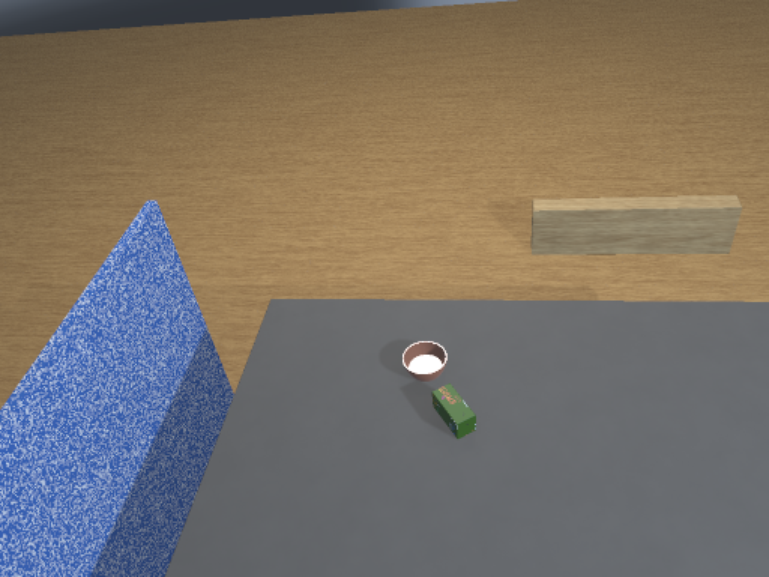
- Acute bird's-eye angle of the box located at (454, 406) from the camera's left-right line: 63 degrees
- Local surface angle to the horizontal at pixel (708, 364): 0 degrees
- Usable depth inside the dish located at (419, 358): 2.6cm
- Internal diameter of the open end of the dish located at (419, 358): 7.4cm
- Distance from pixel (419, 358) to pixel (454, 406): 15.5cm
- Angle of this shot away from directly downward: 49 degrees
